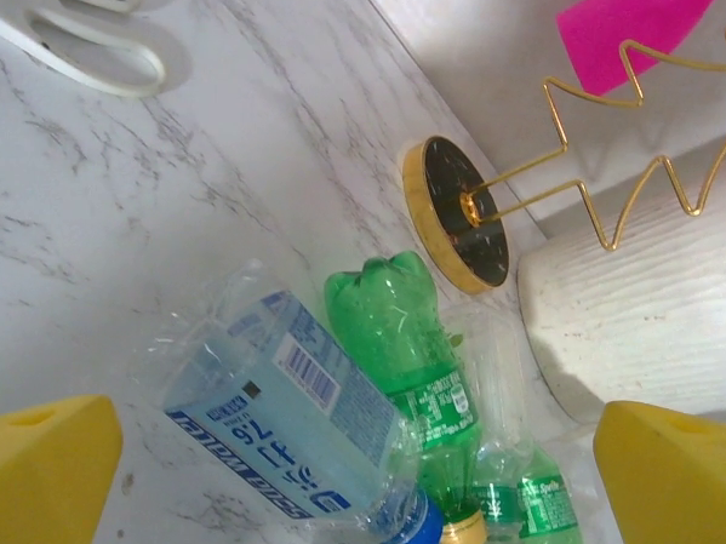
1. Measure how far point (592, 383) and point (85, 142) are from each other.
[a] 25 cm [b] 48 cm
[b]
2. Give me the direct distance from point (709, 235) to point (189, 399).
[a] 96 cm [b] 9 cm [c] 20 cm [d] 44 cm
[d]
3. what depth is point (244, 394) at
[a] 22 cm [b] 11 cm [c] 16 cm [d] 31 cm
[c]
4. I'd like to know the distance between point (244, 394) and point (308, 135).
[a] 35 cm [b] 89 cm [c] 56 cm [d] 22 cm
[d]
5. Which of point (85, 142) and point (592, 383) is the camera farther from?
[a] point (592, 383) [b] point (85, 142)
[a]
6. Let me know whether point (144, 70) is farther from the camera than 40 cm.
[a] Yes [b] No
[b]
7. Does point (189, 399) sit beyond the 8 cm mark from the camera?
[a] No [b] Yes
[b]
